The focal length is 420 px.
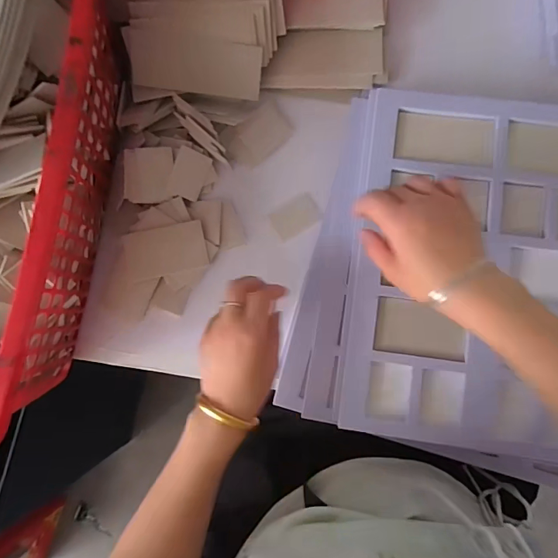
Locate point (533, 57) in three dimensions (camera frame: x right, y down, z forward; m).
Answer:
(0.288, -0.251, 0.470)

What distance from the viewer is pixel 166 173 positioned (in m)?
0.47

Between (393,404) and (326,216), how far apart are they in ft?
0.68

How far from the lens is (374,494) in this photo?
37.2 cm

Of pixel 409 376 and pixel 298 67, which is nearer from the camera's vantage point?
pixel 409 376

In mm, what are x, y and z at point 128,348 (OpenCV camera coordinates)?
(-172, 80, 477)

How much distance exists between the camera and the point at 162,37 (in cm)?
43.7

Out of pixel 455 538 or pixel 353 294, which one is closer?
pixel 455 538

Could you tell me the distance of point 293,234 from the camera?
480mm

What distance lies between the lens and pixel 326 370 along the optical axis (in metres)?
0.44

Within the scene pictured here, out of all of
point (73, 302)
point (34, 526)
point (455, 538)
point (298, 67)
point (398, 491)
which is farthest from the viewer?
point (34, 526)

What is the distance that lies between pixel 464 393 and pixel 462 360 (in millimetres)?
32

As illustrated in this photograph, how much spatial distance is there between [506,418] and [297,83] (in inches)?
16.40

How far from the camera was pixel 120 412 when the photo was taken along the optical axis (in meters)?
1.17

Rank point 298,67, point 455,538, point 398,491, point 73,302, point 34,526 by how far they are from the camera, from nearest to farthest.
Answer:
1. point 455,538
2. point 398,491
3. point 73,302
4. point 298,67
5. point 34,526

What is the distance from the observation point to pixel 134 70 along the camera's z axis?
1.470 feet

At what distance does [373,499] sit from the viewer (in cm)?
36.7

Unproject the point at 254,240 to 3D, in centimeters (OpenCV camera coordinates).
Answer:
(-2.9, -4.5, 48.1)

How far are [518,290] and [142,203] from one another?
15.34 inches

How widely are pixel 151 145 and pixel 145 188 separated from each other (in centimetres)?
4.7

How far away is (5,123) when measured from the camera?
1.142 feet

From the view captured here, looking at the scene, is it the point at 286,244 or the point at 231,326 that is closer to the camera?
the point at 231,326

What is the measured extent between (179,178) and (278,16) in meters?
0.20
